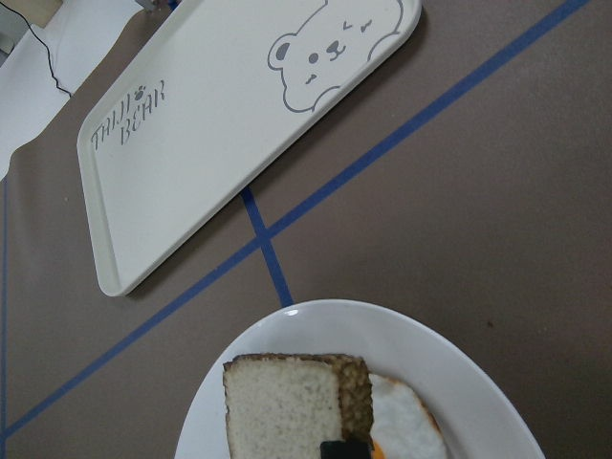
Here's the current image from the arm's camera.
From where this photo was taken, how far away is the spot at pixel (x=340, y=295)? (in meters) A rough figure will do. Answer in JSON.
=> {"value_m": 0.30}
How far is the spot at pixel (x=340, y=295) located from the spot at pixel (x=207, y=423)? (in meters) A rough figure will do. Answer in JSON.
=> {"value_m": 0.12}
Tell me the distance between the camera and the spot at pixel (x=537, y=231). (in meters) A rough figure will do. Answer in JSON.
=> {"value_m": 0.24}
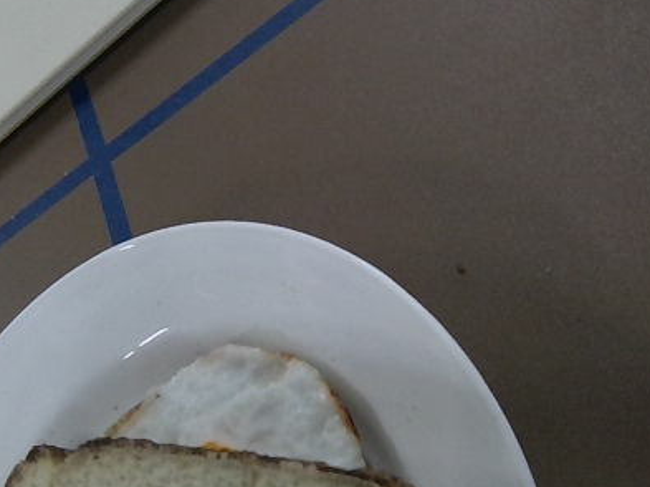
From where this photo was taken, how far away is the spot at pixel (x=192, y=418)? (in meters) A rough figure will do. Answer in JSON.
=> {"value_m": 0.22}
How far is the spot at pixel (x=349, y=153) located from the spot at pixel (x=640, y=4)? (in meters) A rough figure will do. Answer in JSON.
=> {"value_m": 0.10}
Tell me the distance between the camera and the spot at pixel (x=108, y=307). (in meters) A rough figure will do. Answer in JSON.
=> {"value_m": 0.25}
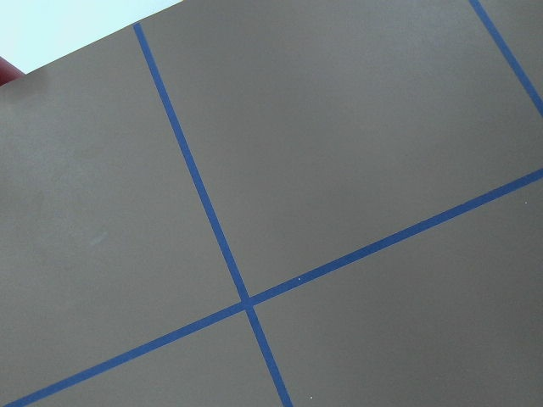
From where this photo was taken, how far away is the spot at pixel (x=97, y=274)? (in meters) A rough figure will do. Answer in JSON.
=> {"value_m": 0.47}
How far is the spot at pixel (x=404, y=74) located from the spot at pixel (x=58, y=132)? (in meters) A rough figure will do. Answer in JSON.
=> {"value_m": 0.44}
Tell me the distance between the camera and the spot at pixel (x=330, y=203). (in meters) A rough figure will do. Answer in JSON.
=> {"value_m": 0.46}
